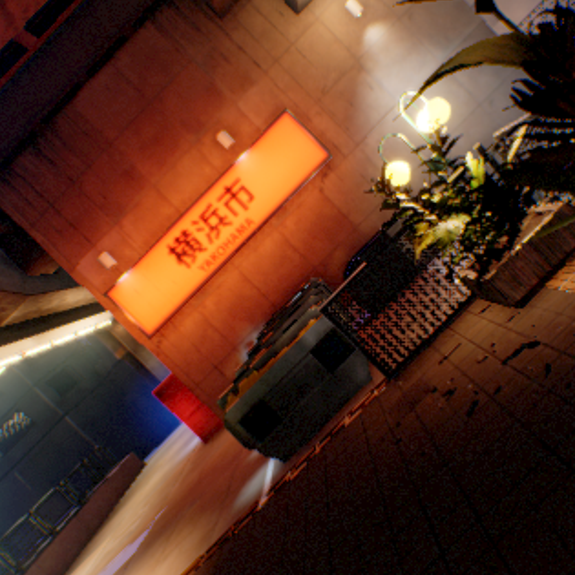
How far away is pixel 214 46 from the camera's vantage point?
15.2 m

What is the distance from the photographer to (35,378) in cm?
4195

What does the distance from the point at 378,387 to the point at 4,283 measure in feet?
46.8

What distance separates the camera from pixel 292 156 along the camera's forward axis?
595 inches

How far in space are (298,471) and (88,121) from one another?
1191 cm

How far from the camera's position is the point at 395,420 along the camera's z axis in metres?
5.75

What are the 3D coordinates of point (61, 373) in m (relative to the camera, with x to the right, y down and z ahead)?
(-16.40, 6.28, 43.52)

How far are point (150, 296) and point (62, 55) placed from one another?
6.60 meters

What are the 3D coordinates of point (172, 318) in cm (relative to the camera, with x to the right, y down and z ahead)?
(-302, 83, 1577)

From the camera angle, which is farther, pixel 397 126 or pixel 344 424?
pixel 397 126

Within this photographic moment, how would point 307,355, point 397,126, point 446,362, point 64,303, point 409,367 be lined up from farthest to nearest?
1. point 64,303
2. point 397,126
3. point 307,355
4. point 409,367
5. point 446,362

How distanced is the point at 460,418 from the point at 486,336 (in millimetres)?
1256

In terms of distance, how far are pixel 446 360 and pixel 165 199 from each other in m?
11.2

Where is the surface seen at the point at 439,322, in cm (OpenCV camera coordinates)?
(193, 44, 729)

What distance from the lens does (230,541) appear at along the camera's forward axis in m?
6.99

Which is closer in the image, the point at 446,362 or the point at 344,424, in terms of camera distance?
the point at 446,362

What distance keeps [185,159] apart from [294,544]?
1193 cm

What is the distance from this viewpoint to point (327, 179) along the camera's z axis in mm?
15293

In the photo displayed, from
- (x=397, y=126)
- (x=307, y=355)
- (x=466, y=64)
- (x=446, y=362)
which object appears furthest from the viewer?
(x=397, y=126)

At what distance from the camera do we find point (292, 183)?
15.2 meters

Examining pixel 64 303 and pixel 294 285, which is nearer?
pixel 294 285

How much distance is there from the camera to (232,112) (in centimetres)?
1528

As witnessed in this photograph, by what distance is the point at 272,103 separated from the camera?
15216 millimetres
